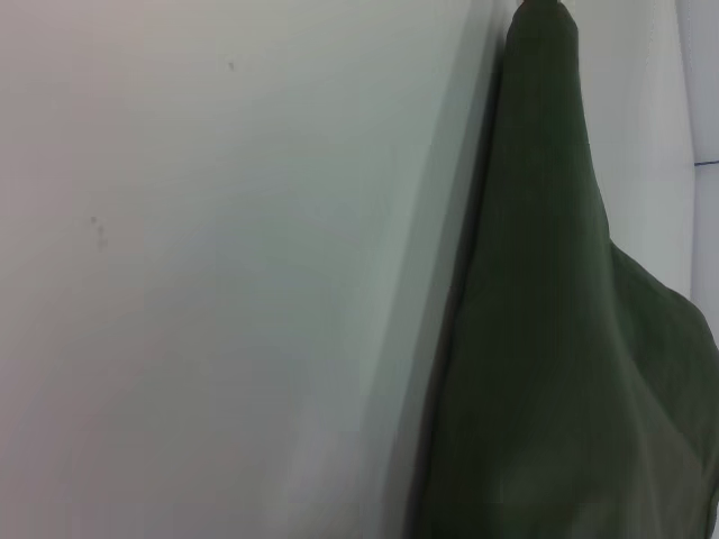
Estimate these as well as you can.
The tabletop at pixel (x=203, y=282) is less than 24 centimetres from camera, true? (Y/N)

Y

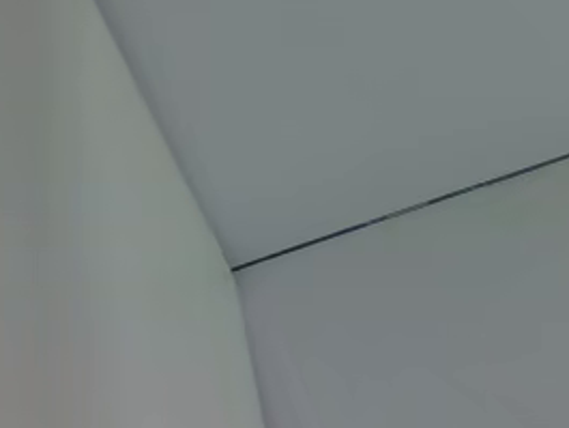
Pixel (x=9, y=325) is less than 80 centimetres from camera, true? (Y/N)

Y

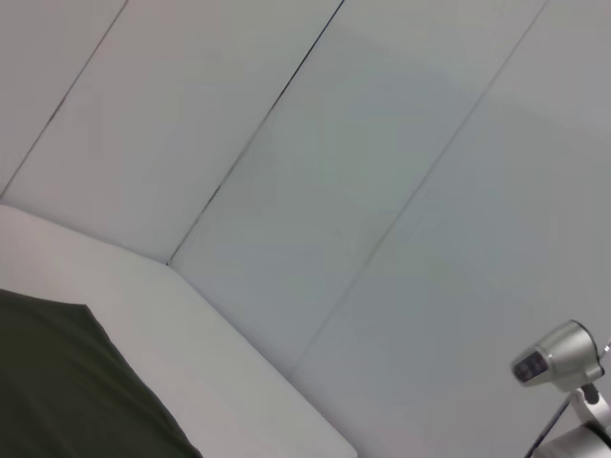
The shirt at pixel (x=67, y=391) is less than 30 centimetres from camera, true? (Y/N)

N

